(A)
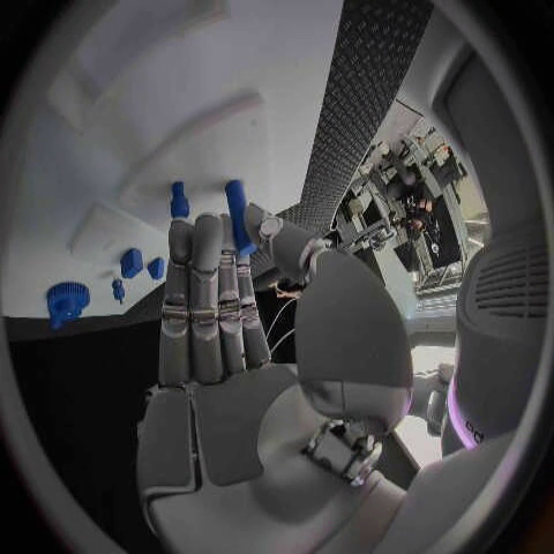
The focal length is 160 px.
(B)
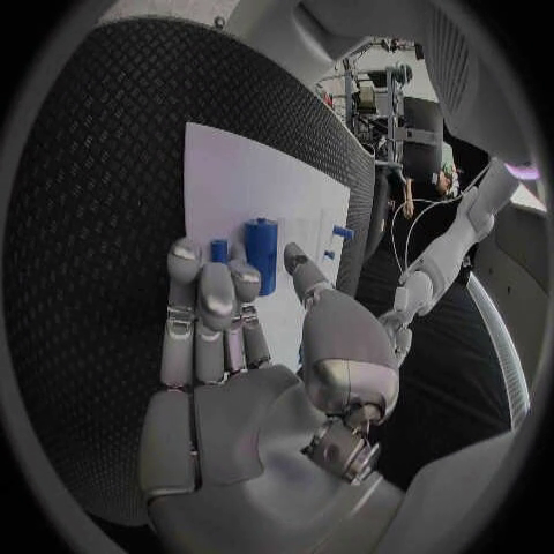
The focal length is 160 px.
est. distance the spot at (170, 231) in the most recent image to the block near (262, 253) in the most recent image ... 7.9 cm
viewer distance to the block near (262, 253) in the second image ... 13.7 cm
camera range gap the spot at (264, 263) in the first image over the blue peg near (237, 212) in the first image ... 37.8 cm
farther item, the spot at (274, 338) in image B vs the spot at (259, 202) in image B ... the spot at (274, 338) in image B
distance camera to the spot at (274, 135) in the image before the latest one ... 10.1 cm
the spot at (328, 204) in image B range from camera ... 27.1 cm
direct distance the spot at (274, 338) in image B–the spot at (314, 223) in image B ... 16.8 cm
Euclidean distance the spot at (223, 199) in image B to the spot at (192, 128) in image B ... 5.6 cm
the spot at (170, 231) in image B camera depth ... 10.4 cm
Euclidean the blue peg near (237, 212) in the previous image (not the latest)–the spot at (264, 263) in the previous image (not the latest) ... 37.9 cm
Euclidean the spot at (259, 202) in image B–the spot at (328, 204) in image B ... 17.1 cm
